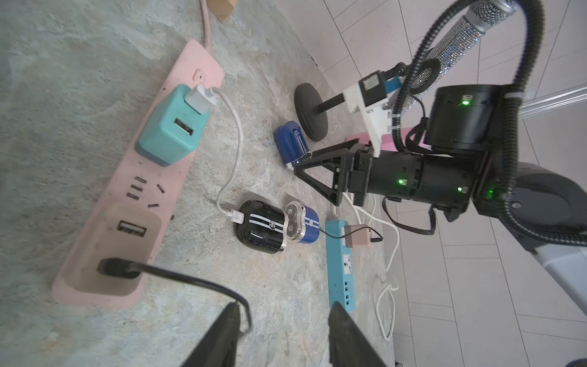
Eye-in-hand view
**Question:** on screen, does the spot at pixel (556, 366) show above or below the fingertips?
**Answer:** Below.

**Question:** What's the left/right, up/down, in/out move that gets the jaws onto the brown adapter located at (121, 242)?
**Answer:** 94 mm left; 12 mm up; 31 mm forward.

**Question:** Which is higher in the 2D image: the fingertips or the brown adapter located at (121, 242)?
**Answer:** The brown adapter located at (121, 242).

